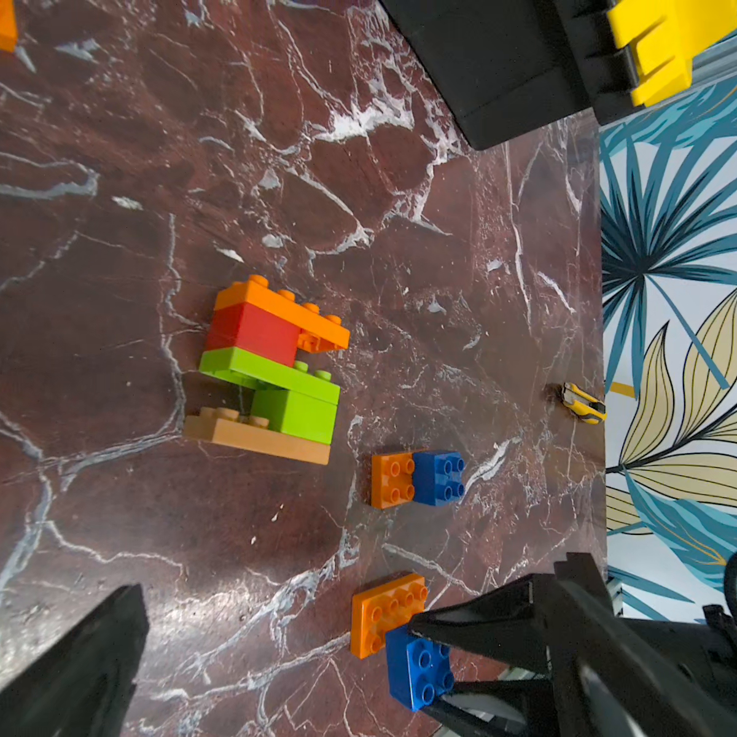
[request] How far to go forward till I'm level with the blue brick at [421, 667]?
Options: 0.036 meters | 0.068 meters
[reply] 0.068 meters
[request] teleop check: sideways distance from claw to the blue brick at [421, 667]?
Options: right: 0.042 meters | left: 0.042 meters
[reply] right: 0.042 meters
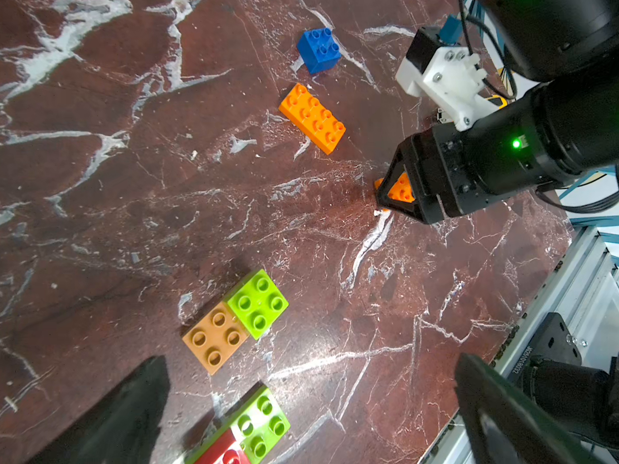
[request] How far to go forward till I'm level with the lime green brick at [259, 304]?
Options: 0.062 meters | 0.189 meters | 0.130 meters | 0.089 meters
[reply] 0.089 meters
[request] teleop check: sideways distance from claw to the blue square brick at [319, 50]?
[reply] right: 0.009 meters
